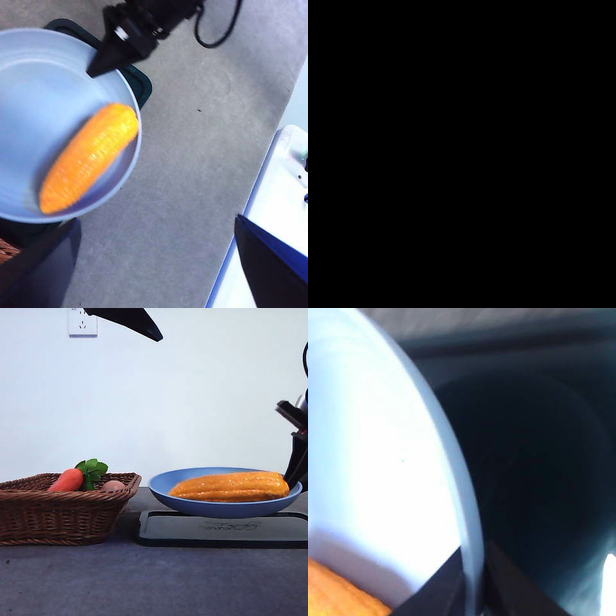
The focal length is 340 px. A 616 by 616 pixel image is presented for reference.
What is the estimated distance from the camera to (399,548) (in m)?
0.153

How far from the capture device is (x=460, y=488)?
0.094 meters

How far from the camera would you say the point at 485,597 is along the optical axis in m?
0.103

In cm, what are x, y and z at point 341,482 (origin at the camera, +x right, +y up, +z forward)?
(-6.3, -1.1, 18.1)

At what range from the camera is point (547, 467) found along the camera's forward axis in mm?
152

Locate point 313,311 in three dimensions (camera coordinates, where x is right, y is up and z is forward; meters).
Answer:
(-0.060, 0.062, 0.144)

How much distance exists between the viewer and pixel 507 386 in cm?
16.4

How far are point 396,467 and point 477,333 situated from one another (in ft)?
0.267

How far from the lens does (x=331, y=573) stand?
17.4 cm

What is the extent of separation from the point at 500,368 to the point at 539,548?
3.45 inches

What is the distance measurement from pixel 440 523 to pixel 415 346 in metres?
0.118

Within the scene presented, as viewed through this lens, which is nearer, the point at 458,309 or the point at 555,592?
the point at 555,592

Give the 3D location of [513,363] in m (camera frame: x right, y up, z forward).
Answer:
(0.024, 0.046, 0.161)

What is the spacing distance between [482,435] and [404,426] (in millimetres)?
49

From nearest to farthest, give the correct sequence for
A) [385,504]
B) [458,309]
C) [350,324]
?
[350,324], [385,504], [458,309]

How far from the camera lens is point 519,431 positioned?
0.161 meters

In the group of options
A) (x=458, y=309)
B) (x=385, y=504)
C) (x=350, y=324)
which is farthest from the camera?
(x=458, y=309)

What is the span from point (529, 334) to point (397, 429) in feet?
0.244

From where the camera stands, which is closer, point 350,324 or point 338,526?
point 350,324

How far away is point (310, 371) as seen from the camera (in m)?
0.174

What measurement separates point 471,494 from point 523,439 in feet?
0.232

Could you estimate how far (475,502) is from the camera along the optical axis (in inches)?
3.83

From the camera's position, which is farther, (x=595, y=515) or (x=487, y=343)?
(x=487, y=343)
